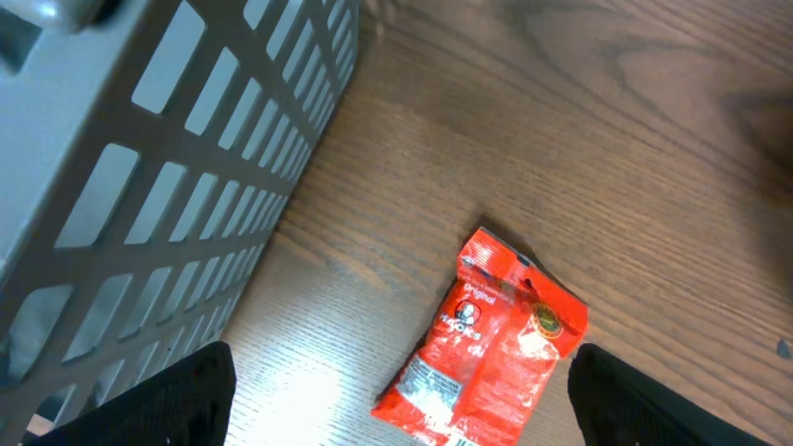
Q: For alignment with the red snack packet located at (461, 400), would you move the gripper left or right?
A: right
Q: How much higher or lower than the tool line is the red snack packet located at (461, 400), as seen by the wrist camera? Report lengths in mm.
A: down by 168
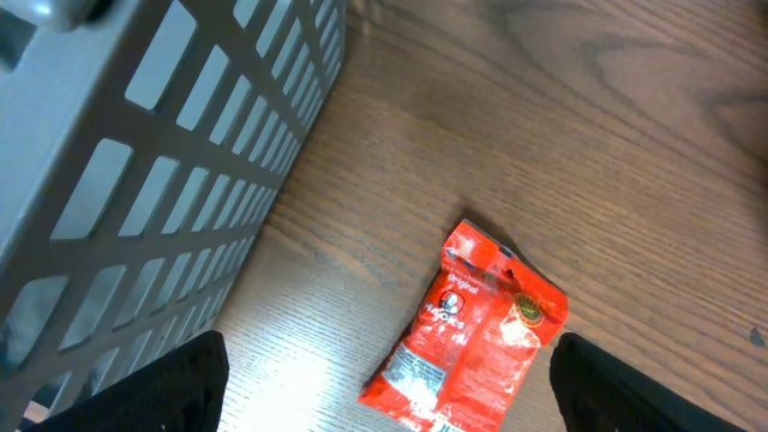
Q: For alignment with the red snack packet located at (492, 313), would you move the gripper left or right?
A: right
